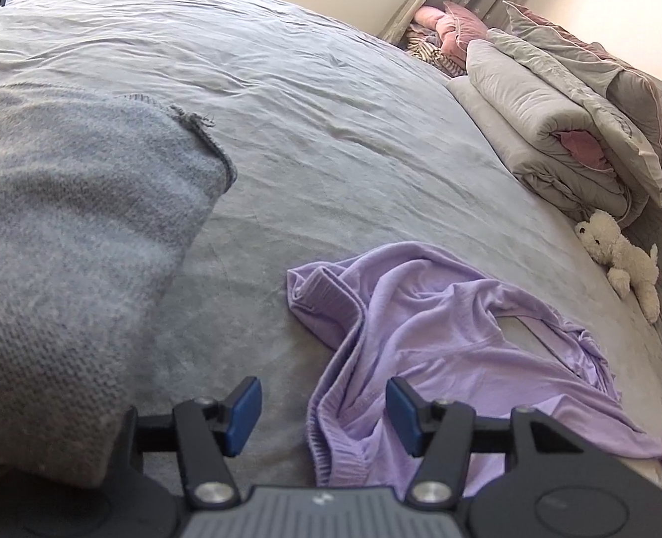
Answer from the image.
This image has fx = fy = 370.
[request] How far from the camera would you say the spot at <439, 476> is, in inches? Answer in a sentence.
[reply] Seen from the camera, the spot at <439, 476> lies at a depth of 2.4 in.
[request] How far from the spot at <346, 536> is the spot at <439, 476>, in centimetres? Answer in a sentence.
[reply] The direct distance between the spot at <439, 476> and the spot at <346, 536> works out to 2.4 cm.
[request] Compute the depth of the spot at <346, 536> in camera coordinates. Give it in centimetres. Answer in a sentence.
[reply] The estimated depth of the spot at <346, 536> from the camera is 4.7 cm.
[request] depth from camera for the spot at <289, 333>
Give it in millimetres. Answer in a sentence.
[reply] The distance between the lens and the spot at <289, 333> is 236 mm.
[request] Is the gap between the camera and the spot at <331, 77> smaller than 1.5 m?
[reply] Yes
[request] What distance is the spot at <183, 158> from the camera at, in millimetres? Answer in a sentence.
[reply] Along the camera's viewing axis, the spot at <183, 158> is 141 mm out.
